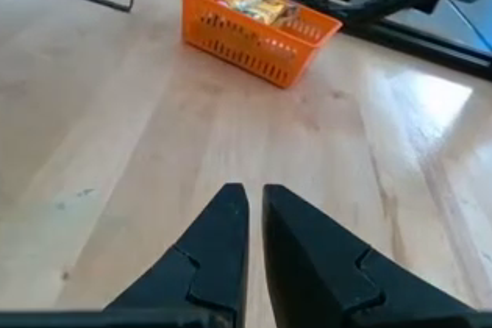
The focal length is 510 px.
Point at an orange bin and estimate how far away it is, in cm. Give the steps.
Location: (272, 50)
Endpoints: (183, 0), (314, 55)
Size in the image = √((314 - 183)² + (55 - 0)²) = 142 px
Real size ≈ 14.5 cm
Distance = focal length · real size / size in the image = 510 · 14.5 / 142 = 52.1 cm
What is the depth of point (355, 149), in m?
0.458
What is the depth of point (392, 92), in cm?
59.6
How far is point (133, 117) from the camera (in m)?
0.404
